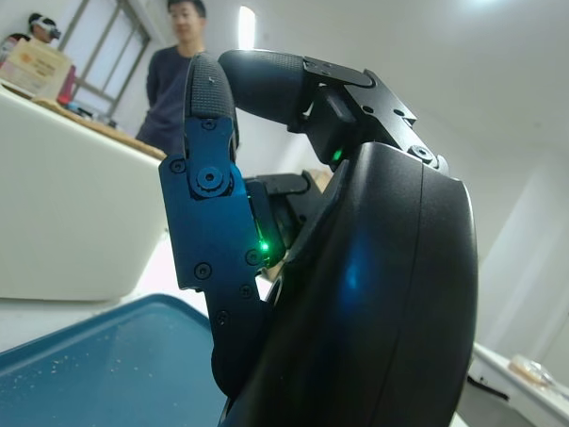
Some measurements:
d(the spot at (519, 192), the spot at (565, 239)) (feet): 2.5
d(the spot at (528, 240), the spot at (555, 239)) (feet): 0.9
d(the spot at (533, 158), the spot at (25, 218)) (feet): 12.8
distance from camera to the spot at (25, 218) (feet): 0.8
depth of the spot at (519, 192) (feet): 9.8
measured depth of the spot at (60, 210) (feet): 0.8
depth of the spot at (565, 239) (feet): 10.0
